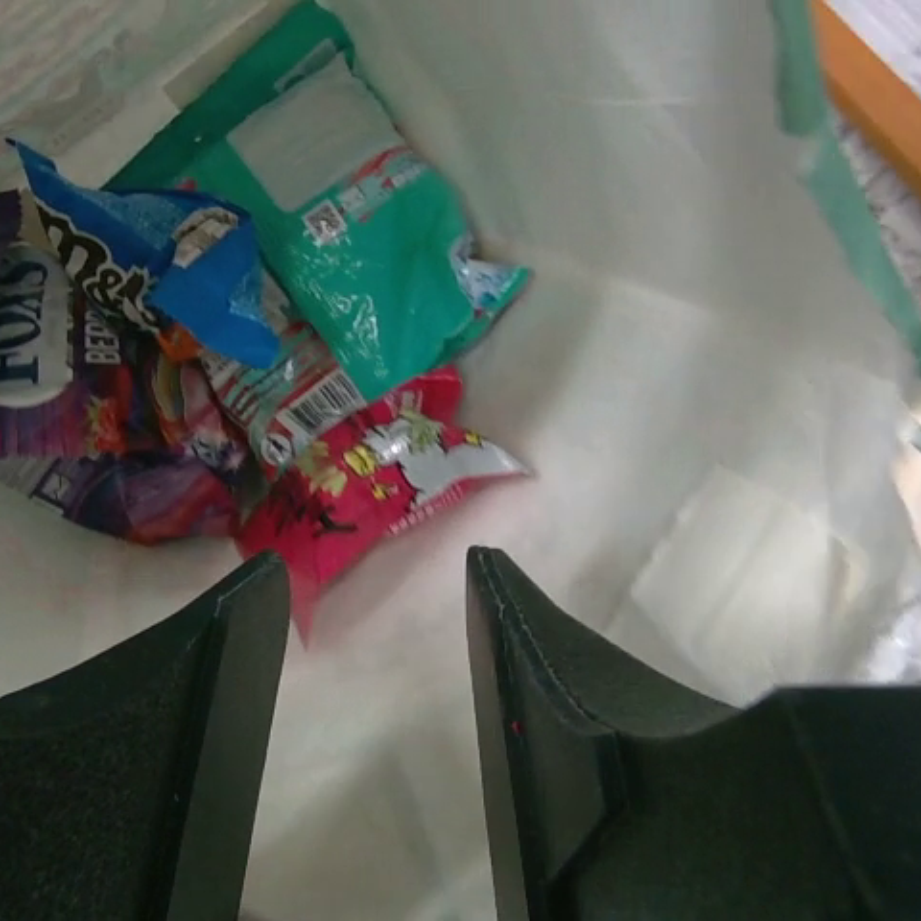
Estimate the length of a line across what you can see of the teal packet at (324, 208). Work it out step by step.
Physical span ≈ 13.3 cm
Edges: (212, 89), (459, 352)
Span in the image = √((459 − 212)² + (352 − 89)²) = 361 px
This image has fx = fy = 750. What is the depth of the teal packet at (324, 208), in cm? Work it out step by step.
Depth = focal length × physical span ÷ span in the image = 750 × 13.3 ÷ 361 = 27.6 cm
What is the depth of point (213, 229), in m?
0.234
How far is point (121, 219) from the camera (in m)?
0.231
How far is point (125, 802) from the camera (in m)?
0.063
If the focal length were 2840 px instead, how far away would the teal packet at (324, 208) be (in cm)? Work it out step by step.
Depth = focal length × physical span ÷ span in the image = 2840 × 13.3 ÷ 361 = 104.6 cm
